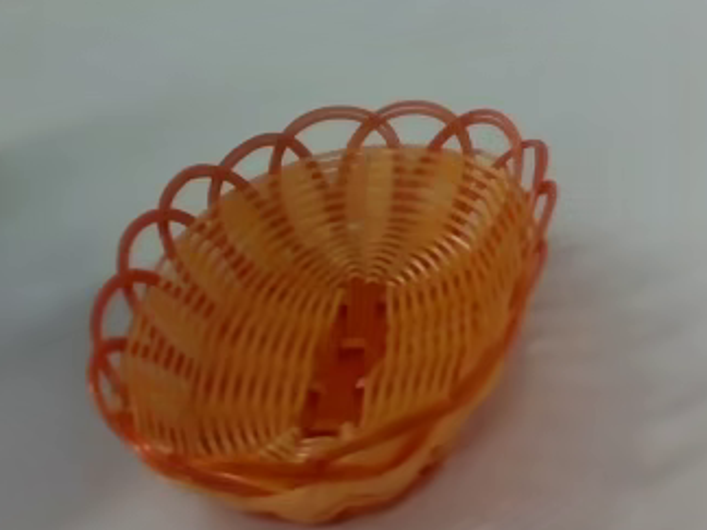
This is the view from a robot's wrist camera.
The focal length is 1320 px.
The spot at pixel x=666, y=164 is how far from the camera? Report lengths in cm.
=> 43.6 centimeters
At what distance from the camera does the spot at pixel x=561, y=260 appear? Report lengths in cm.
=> 39.9 centimeters
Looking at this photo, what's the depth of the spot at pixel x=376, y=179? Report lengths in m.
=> 0.386 meters
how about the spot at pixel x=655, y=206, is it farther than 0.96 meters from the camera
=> no
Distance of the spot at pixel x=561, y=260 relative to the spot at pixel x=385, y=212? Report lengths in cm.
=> 5.6 centimeters
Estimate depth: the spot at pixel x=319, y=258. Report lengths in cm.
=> 37.8 centimeters
